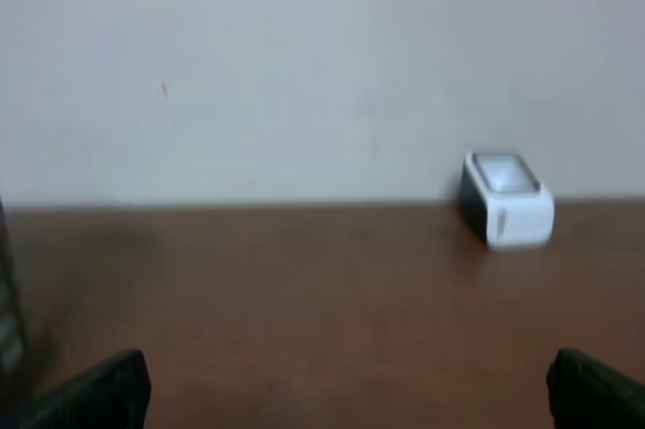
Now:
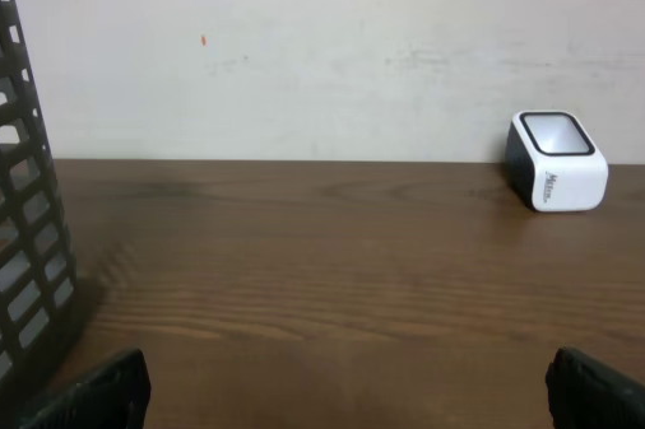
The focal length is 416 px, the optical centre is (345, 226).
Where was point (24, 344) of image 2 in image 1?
out of view
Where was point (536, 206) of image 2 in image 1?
[490, 243]
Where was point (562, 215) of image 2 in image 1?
[514, 252]
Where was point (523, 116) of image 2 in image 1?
[474, 157]
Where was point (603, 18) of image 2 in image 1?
[539, 69]
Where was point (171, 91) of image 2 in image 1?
[131, 137]
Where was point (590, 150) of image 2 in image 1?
[537, 188]
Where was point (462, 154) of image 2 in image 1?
[419, 194]
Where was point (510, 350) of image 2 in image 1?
[472, 388]
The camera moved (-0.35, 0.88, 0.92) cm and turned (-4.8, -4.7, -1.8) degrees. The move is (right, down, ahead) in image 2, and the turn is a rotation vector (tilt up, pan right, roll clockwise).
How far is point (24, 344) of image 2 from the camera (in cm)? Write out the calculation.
In image 1: out of view, so can't triangulate
Depth by eye ≈ 26.2 cm
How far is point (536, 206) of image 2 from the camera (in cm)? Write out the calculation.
In image 1: (490, 243)
Lens distortion: small
Corrected for the turn = (490, 243) rotated by (4.8, 4.7, 1.8) degrees = (529, 213)
Shift in x = 529 − 536 = -7 px, too small to triangulate
Depth by eye ≈ 48.9 cm
